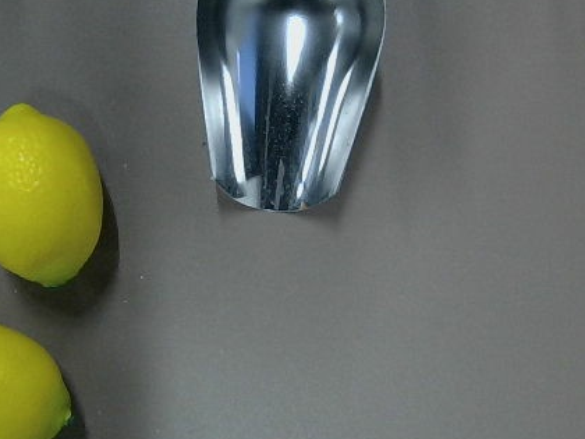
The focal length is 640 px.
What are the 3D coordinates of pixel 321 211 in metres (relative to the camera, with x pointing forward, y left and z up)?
(0.373, -0.016, 0.005)

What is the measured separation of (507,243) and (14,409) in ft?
0.922

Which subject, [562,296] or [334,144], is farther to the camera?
[562,296]

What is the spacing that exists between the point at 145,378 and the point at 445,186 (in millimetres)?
206

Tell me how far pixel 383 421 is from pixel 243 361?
8.9cm

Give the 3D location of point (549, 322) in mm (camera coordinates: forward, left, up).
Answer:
(377, -150, -60)

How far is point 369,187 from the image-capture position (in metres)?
0.374

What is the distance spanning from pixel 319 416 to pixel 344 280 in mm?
80

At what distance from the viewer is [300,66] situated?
342 mm

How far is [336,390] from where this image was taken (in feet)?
1.220

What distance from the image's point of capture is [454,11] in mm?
376

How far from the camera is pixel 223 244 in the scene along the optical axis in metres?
0.371

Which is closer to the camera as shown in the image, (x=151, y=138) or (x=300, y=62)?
(x=300, y=62)

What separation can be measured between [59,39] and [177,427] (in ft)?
0.762

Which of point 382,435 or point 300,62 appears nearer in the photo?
point 300,62

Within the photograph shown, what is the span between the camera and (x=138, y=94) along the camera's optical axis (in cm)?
37.0

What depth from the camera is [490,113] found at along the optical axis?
376mm

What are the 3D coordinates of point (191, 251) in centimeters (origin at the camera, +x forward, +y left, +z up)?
(37.0, 5.8, -1.9)

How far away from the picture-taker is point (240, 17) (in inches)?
13.24

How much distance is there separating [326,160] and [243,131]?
4.8 centimetres

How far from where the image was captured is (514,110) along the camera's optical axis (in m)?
0.377
